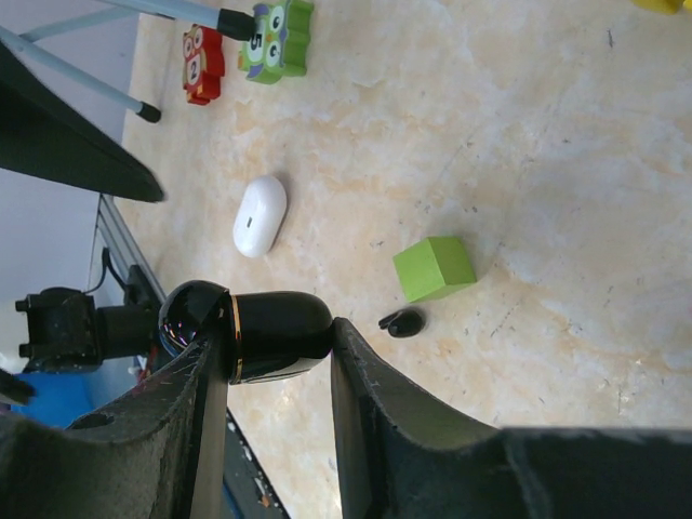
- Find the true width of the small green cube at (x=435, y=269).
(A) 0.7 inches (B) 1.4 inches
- B
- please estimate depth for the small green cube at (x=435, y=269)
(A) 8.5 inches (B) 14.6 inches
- A
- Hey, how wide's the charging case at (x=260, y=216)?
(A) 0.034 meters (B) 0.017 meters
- A
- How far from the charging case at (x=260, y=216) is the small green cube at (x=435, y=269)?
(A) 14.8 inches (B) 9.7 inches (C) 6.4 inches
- C
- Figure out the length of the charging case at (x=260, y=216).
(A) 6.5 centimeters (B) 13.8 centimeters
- A
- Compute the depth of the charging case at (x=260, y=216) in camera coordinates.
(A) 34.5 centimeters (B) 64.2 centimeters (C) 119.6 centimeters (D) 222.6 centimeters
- A
